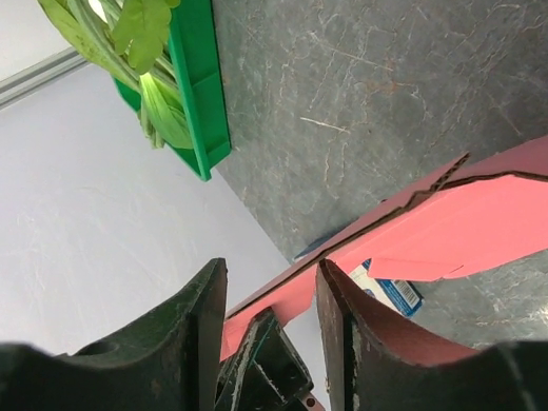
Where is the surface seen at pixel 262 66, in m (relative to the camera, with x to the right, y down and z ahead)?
(-0.011, -0.141, 0.425)

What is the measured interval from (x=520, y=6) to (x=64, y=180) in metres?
0.733

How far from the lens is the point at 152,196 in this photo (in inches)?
30.56

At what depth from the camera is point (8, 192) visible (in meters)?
0.711

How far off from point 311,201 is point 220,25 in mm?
230

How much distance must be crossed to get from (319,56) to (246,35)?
0.104 m

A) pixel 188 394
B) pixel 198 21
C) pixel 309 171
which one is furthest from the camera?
pixel 309 171

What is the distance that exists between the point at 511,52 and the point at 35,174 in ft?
2.454

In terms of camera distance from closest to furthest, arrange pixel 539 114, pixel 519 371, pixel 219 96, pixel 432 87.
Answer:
pixel 519 371 → pixel 539 114 → pixel 432 87 → pixel 219 96

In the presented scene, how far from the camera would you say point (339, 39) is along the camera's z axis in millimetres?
318

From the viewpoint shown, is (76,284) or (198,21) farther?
(76,284)

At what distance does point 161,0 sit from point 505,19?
0.807ft

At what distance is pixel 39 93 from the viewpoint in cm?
75.3

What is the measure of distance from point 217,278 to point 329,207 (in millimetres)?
381

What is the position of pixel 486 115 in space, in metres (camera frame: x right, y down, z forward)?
(0.134, -0.057, 0.259)

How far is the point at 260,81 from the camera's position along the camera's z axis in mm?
446

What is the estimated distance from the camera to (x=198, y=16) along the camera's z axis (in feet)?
1.382

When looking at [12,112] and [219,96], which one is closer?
[219,96]

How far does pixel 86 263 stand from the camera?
0.725 m

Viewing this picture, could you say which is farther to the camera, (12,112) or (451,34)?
(12,112)

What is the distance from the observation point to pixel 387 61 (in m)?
0.295

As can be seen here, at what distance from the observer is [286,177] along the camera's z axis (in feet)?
1.785

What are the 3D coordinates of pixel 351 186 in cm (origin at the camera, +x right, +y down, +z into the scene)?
(8.1, -2.0, 43.1)
